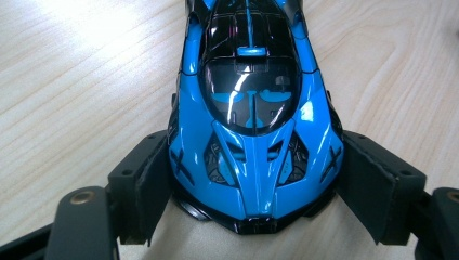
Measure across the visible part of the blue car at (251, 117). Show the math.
Real size ≈ 5.9 cm
Opposite edges: (171, 117), (338, 117)
Apparent size = 338 - 171 = 167 px
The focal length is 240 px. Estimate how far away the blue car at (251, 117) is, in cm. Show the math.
Distance = focal length · real size / apparent size = 240 · 5.9 / 167 = 8.5 cm
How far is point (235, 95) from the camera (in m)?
0.082
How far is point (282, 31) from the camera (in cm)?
9.1
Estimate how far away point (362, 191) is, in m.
0.073
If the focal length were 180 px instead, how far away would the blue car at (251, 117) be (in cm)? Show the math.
Distance = focal length · real size / apparent size = 180 · 5.9 / 167 = 6.4 cm
